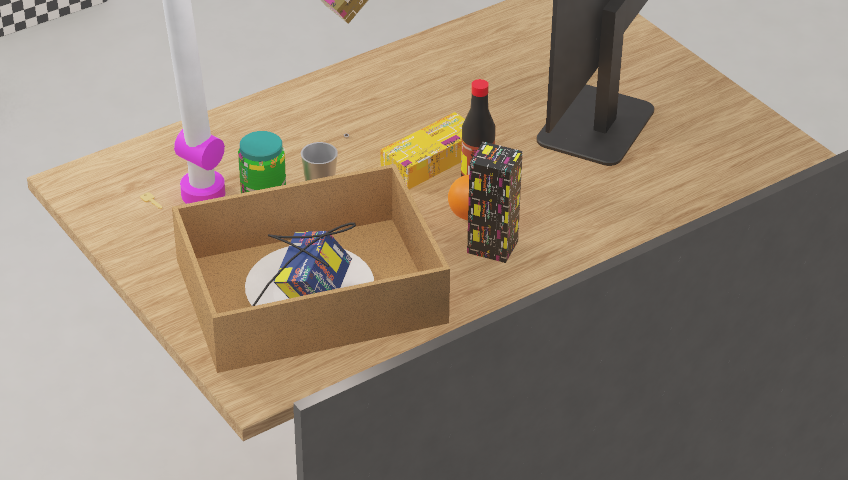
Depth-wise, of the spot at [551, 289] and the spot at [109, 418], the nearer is the spot at [551, 289].
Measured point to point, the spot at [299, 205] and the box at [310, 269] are 0.7 feet apart.
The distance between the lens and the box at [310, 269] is 10.5 feet.
